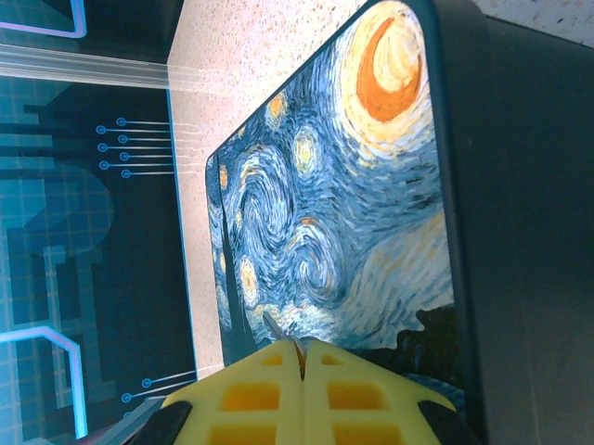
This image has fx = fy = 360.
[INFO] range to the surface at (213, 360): 22.4 inches
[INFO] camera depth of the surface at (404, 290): 3.0 inches
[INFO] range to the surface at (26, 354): 25.4 inches
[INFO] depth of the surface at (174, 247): 30.7 inches
